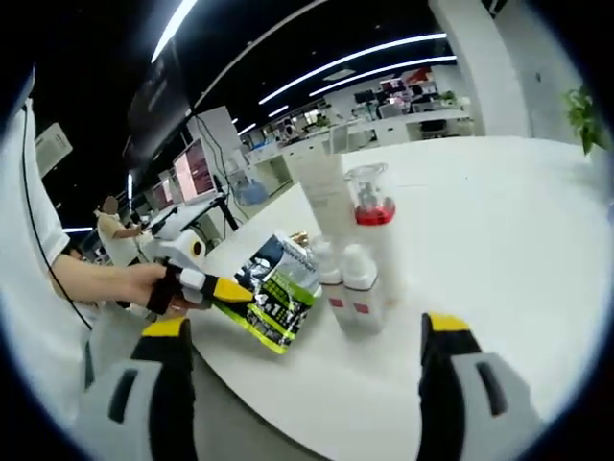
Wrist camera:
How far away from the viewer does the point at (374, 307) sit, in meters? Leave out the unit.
0.178
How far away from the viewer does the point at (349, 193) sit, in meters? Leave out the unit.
0.192
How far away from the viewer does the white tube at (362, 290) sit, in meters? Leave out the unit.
0.168
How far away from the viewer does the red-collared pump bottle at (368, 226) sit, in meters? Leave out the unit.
0.182
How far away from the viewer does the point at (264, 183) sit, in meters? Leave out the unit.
3.731
